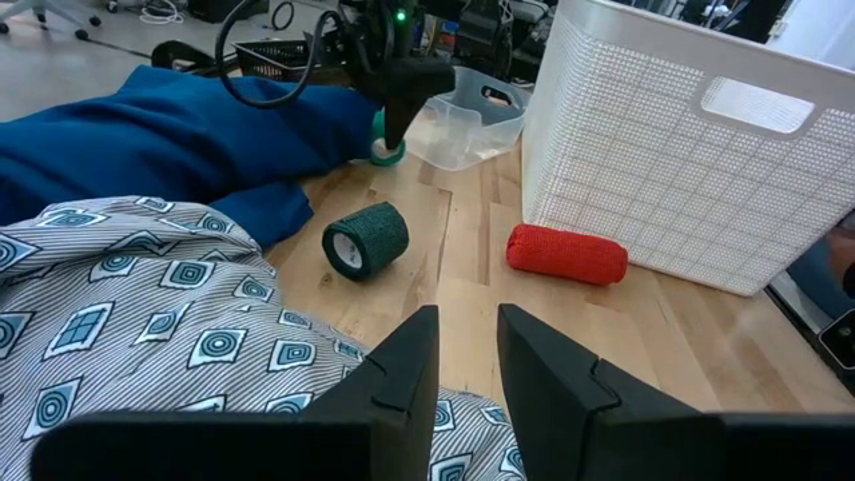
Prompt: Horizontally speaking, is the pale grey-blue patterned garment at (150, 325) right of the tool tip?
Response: No

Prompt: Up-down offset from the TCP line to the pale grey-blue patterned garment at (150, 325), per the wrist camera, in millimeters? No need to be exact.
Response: 29 down

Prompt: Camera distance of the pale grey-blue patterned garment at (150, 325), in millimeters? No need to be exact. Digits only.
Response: 162

